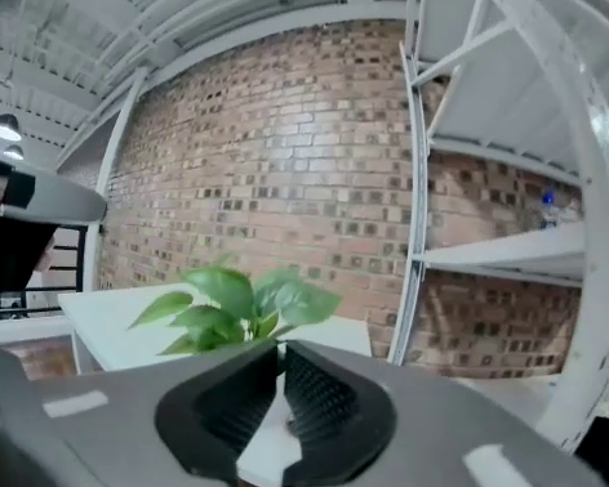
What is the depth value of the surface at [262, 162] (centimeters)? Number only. 82.7
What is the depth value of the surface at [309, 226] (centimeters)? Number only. 75.0
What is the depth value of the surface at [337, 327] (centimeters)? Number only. 58.9
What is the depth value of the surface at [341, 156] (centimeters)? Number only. 73.6
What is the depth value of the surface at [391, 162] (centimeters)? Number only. 68.4
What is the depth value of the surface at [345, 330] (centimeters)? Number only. 57.5
